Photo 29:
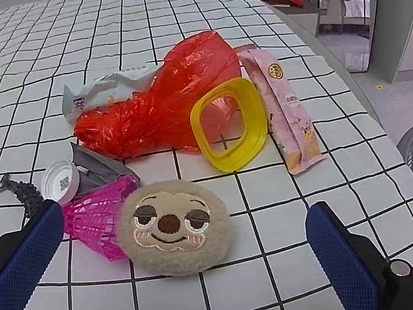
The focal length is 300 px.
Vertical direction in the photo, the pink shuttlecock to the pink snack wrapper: up.
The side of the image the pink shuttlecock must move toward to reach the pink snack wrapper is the right.
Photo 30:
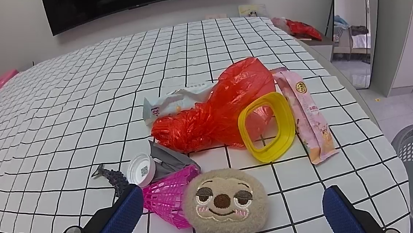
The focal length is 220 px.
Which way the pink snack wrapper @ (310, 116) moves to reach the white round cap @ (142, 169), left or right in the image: left.
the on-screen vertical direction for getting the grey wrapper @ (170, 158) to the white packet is up
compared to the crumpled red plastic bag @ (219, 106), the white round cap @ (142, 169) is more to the left in this shot.
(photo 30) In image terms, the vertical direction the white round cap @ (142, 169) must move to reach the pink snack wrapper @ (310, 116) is up.
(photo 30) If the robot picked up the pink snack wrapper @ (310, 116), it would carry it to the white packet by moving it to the left in the frame.
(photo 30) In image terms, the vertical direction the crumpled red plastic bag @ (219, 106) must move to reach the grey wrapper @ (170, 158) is down.
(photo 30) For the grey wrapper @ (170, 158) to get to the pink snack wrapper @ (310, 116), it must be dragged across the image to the right.
